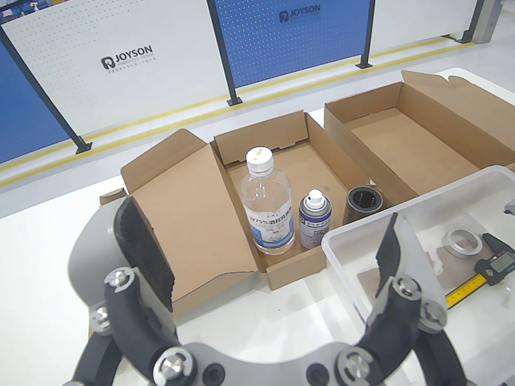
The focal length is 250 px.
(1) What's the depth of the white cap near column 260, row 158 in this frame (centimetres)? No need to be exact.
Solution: 28 centimetres
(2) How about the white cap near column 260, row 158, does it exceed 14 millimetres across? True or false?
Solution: true
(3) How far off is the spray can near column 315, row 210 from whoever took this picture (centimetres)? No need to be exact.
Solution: 33 centimetres
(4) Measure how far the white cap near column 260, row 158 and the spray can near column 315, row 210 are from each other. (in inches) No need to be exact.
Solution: 4 inches
